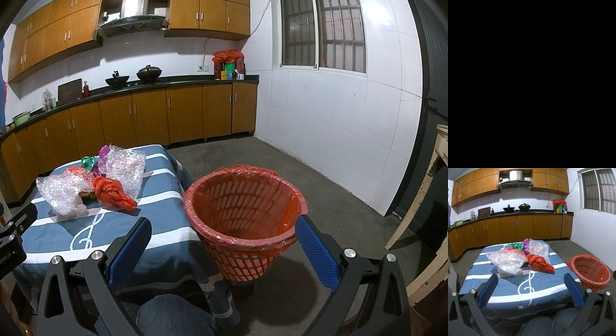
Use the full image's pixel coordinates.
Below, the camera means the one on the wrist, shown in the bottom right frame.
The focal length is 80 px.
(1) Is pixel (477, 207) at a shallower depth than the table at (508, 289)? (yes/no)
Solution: no
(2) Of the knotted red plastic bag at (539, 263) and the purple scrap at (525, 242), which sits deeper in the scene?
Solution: the purple scrap
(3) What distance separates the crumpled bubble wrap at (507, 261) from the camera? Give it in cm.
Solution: 32.7 cm
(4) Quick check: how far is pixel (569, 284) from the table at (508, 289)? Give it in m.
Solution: 0.247 m
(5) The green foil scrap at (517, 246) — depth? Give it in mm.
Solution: 450 mm
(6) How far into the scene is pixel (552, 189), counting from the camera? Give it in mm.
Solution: 1630 mm
